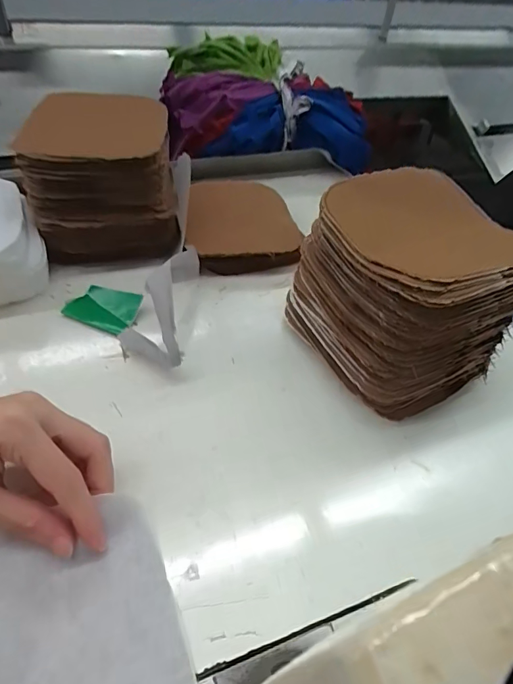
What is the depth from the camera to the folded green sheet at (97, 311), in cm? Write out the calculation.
Opposite edges: (70, 300), (133, 324)
Actual span across the view ≈ 5.8 cm
Apparent span = √((133 - 70)² + (324 - 300)²) = 67 px
Focal length ≈ 440 px
Distance from the camera = focal length × actual span / apparent span = 440 × 5.8 / 67 = 38.1 cm
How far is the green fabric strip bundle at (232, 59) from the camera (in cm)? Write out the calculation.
Opposite edges: (168, 54), (282, 59)
Actual span across the view ≈ 15.2 cm
Apparent span = √((282 - 168)² + (59 - 54)²) = 114 px
Distance from the camera = focal length × actual span / apparent span = 440 × 15.2 / 114 = 58.7 cm
